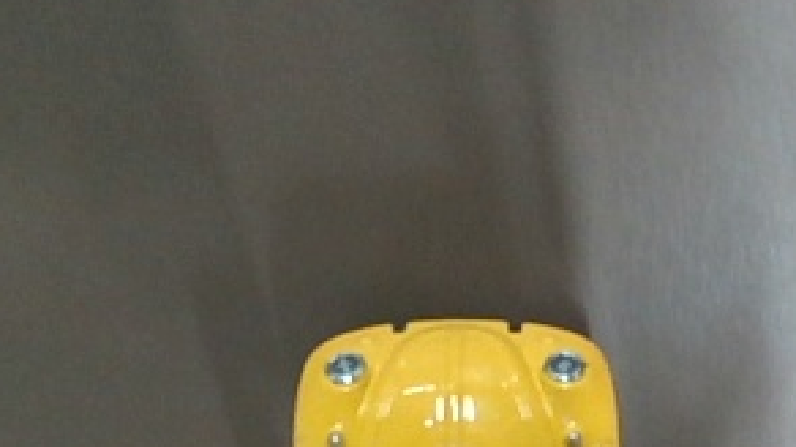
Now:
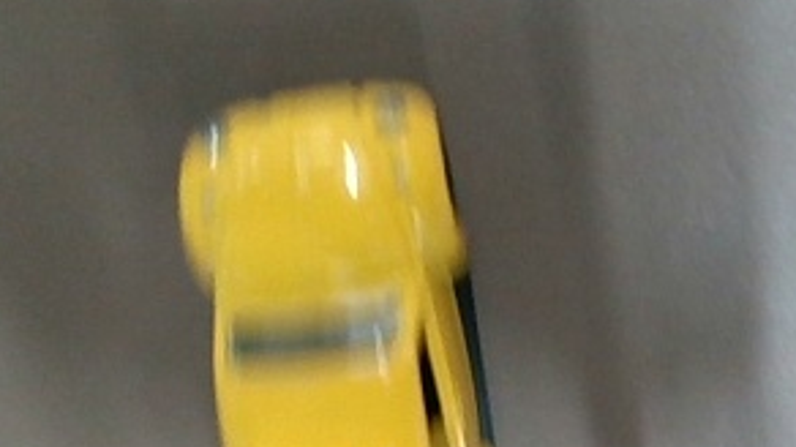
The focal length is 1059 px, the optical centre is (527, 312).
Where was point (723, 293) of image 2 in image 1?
out of view
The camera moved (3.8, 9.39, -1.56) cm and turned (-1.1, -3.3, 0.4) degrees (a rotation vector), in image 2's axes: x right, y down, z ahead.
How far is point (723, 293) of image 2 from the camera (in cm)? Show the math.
Match in image 1: out of view, so can't triangulate
Depth by eye ≈ 19.3 cm
